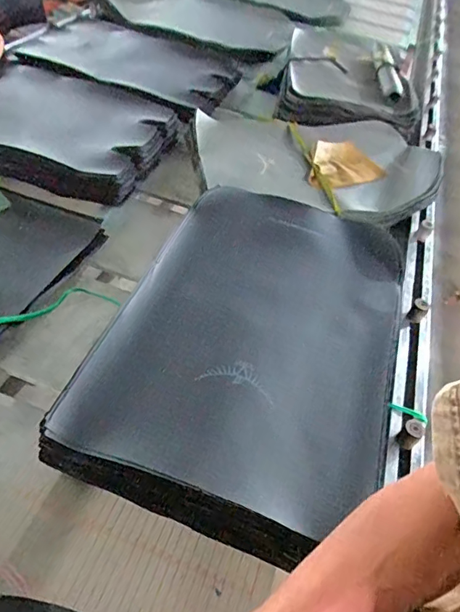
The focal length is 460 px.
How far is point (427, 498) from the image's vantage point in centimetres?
32.4

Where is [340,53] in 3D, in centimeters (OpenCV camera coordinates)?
(32.8, -75.4, 138.4)

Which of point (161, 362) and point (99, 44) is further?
point (99, 44)

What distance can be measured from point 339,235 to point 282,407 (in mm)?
327

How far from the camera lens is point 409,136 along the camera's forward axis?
42.27 inches

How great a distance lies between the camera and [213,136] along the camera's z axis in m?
0.928

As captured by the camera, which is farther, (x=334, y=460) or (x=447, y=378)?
(x=447, y=378)

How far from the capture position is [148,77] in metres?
1.084

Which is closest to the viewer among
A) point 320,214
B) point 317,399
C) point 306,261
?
point 317,399

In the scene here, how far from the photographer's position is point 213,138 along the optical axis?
36.33 inches

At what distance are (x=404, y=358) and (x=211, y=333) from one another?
0.287 meters

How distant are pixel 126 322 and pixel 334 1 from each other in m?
2.352

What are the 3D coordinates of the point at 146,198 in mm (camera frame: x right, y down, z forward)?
(-159, -205, 885)

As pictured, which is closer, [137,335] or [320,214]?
[137,335]

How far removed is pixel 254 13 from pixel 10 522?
1.746m

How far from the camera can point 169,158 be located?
95.0 cm

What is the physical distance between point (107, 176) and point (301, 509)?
0.622 meters

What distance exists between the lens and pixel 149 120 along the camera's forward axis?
3.134 ft

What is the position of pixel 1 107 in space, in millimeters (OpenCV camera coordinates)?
(-442, -385, 898)

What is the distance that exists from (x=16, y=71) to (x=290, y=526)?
109.4 cm

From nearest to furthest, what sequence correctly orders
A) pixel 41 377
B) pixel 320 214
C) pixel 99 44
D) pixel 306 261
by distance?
pixel 41 377 → pixel 306 261 → pixel 320 214 → pixel 99 44

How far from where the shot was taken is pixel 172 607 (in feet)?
1.451

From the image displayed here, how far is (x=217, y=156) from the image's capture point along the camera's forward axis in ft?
3.005
